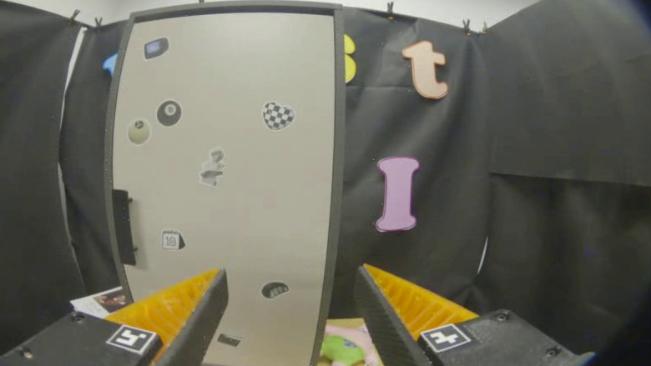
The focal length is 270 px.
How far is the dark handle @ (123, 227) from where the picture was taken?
0.37 m
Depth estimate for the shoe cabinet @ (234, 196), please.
0.39 m
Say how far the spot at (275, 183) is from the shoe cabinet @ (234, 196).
0.07 m
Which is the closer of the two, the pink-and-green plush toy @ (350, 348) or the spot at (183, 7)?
the spot at (183, 7)
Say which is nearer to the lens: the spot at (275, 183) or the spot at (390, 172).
the spot at (275, 183)
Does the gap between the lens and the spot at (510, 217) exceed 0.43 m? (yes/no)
yes
